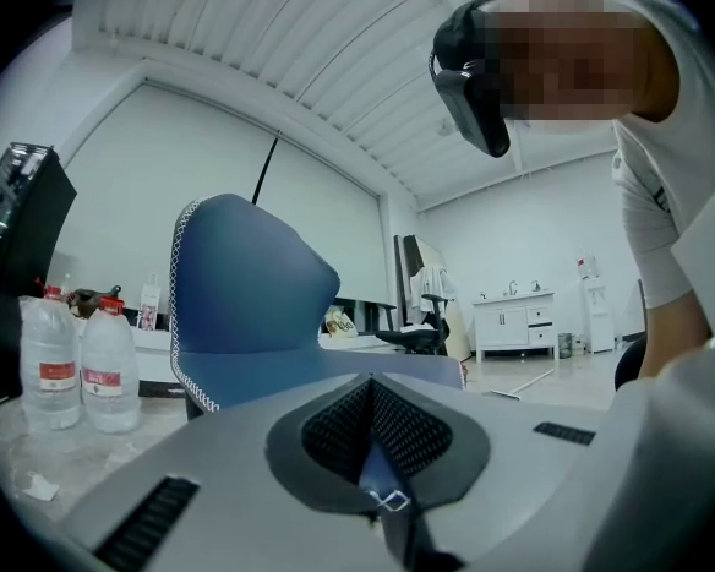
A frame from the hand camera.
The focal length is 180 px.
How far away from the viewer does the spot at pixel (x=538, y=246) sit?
2009 millimetres.
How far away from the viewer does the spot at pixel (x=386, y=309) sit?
1955 millimetres.
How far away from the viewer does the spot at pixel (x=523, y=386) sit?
967 millimetres.
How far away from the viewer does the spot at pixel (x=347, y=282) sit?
2111 millimetres.
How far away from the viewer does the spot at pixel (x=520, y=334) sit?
1787 millimetres.
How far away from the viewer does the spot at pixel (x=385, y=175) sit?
2771 millimetres.
